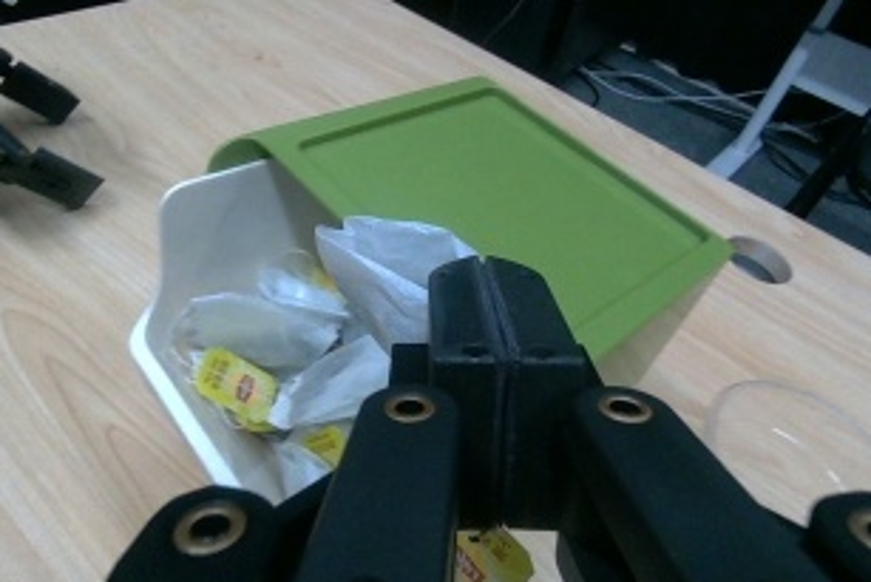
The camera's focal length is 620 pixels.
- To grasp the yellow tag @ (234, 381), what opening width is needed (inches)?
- Looks like 1.2 in.
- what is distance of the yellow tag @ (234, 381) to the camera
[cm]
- 25.0 cm or so.
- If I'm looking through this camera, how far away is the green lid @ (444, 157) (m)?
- 0.240 m or so.
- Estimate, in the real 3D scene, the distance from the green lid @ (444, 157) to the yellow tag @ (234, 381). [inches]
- Estimated: 4.8 in.
